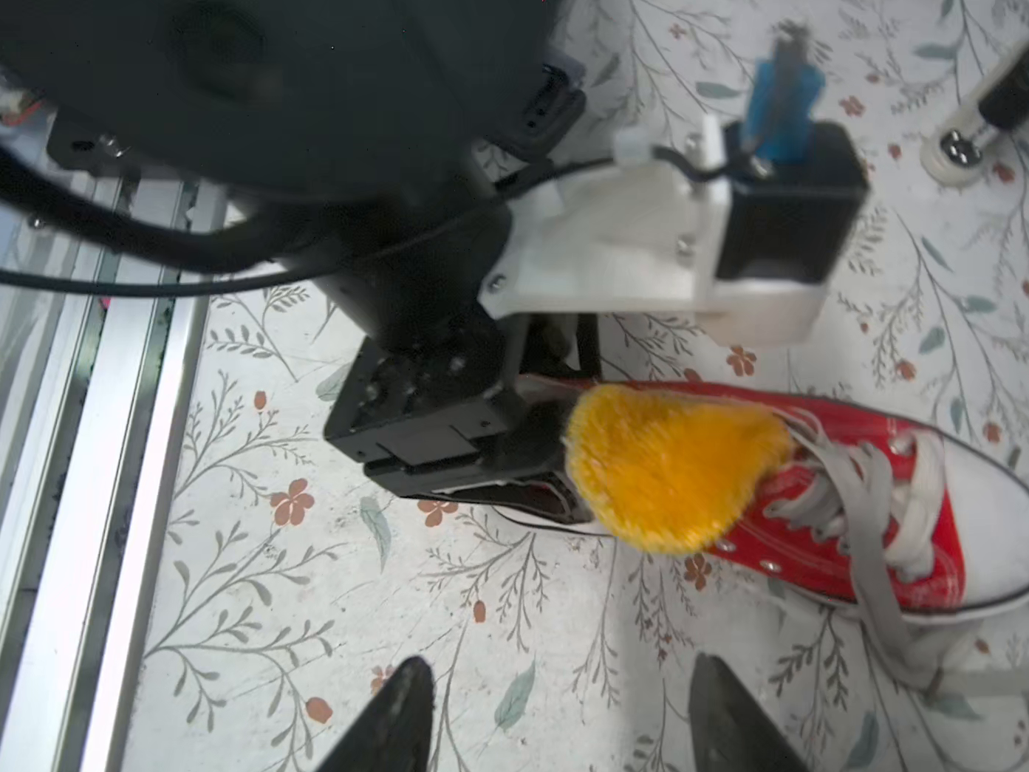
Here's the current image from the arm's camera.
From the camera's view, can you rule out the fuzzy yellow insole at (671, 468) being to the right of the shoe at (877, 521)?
Yes.
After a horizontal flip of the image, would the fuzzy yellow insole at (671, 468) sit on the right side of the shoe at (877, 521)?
Yes.
